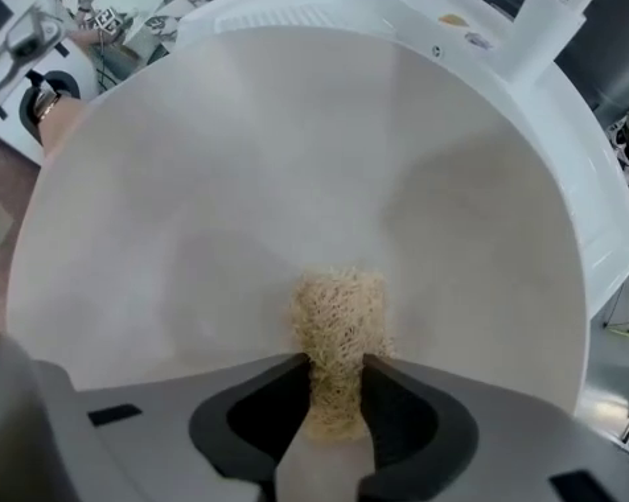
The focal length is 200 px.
Question: How far does the camera sit from the straw-coloured scrubber at (340,317) (cm)? Leave out the unit.
Answer: 9.9

Question: What's the distance to the pale round pan at (250,176) from the camera position (cm)? Leave out the unit.
Answer: 14.3

Question: Measure the pale round pan at (250,176) to the spot at pixel (163,164), straight line. Answer in cm. Leave out the unit.
Answer: 8.0

Question: How distant is the straw-coloured scrubber at (340,317) from the spot at pixel (205,293) (cm)? Leave out the unit.
Answer: 10.3

